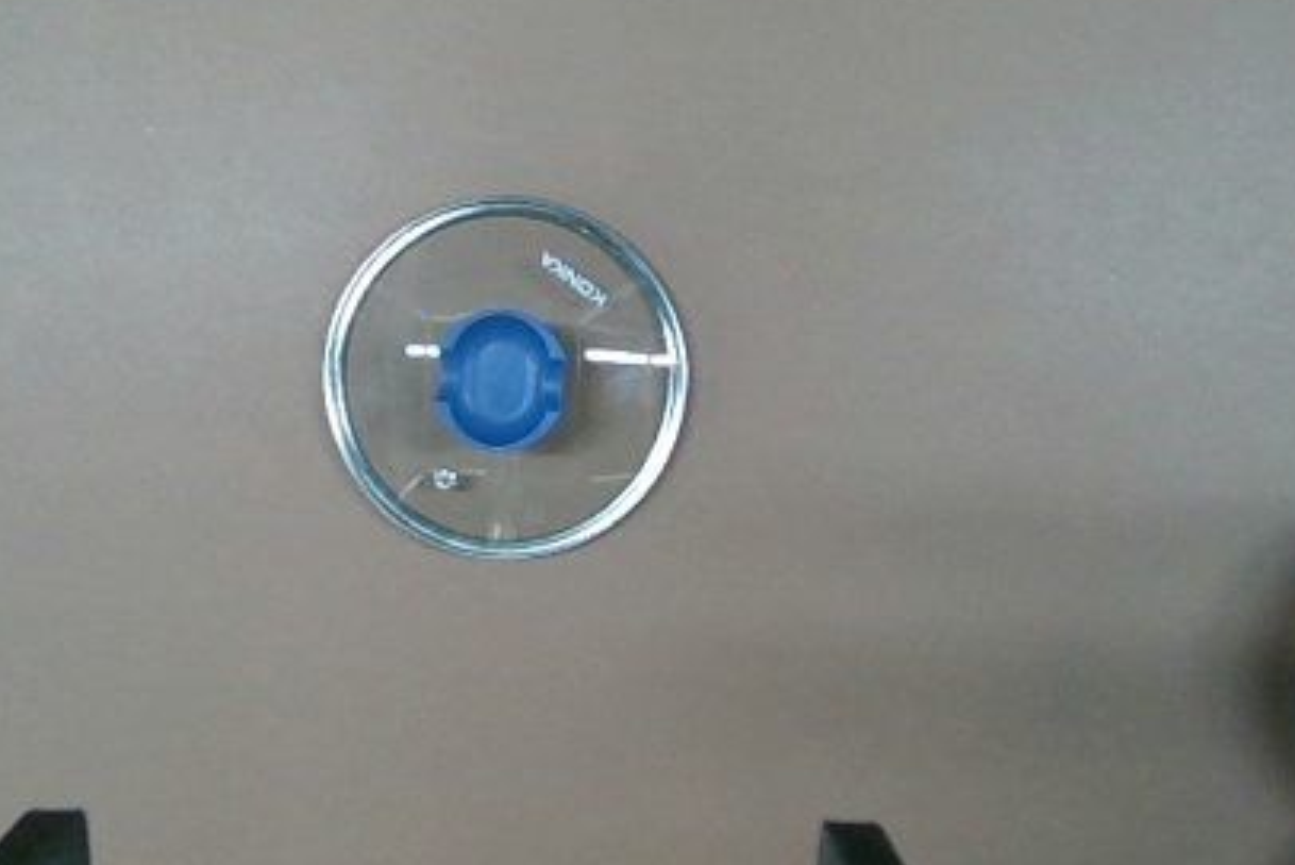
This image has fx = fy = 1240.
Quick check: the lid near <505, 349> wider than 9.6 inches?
no
